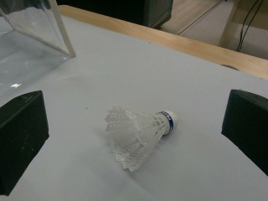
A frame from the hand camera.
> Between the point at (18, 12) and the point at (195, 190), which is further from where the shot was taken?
The point at (18, 12).
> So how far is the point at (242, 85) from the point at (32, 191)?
303 millimeters.
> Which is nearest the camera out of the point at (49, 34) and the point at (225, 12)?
The point at (49, 34).
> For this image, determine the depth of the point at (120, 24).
473 millimeters.
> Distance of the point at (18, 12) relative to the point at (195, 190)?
410 millimeters.
